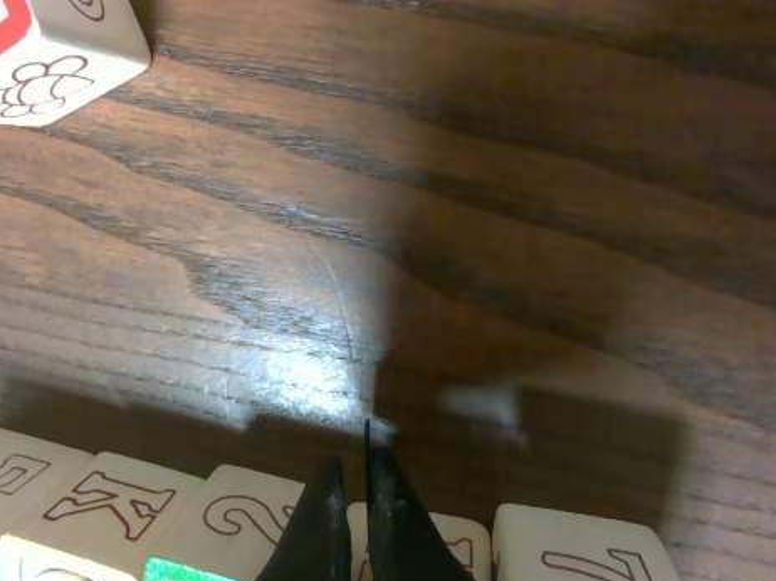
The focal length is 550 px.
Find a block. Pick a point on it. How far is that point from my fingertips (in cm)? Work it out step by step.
Where the fingertips would meet: at (341, 499), depth ≈ 9.5 cm
Block: at (573, 560), depth ≈ 9.5 cm
Forward = object depth - fingertip depth = 9.5 - 9.5 = 0.0 cm
Right of the fingertips ≈ 4.1 cm
Down from the fingertips ≈ 1.1 cm
Distance = √(forward² + right² + down²) = √(0.0² + 4.1² + 1.1²) = 4.2 cm
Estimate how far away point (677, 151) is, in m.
0.09
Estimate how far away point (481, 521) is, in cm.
11.1
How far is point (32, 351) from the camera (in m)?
0.12
